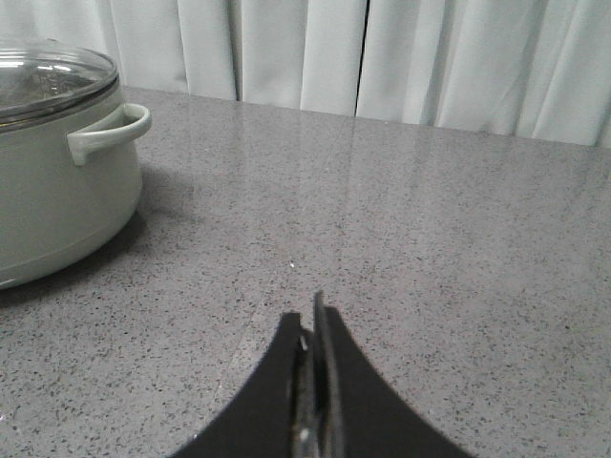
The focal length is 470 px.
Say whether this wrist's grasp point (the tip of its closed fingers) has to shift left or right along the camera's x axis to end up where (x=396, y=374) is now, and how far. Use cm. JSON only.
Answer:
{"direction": "right", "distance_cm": 6.1}

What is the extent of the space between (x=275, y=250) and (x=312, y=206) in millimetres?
90

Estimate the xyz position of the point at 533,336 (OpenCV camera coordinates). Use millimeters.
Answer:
(175, 90, 359)

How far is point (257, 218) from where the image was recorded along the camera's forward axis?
47.8 cm

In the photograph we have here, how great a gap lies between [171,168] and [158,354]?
0.948ft

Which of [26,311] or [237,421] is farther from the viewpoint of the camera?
[26,311]

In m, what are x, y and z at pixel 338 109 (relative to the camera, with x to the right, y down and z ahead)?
(0.057, -0.174, 0.752)

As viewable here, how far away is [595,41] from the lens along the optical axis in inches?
24.39

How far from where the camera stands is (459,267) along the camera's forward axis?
1.399 feet

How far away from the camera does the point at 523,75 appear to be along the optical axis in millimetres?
664

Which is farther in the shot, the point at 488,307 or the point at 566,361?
the point at 488,307

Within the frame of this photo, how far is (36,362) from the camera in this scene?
314mm

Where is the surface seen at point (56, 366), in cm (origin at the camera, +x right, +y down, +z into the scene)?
(-16.1, 9.8, 31.2)

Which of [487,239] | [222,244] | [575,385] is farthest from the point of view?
[487,239]

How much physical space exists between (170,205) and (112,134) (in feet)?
0.54

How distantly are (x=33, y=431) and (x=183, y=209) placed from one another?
25.2 centimetres

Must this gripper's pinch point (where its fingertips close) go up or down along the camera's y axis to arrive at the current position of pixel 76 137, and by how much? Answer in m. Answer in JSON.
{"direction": "up", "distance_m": 0.088}

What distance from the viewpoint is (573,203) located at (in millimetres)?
540

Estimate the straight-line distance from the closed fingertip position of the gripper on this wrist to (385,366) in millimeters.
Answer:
227

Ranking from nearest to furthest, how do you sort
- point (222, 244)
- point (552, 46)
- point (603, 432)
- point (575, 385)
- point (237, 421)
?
point (237, 421) < point (603, 432) < point (575, 385) < point (222, 244) < point (552, 46)

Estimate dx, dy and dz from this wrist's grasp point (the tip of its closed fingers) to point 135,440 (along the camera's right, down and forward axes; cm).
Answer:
(-9.9, 9.5, 15.5)

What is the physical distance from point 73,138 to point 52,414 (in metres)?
0.18

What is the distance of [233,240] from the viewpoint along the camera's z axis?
0.44 m

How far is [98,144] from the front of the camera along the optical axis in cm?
33.6

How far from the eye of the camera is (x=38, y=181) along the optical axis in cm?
32.7

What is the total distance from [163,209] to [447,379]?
0.31 meters

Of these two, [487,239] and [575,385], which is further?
[487,239]
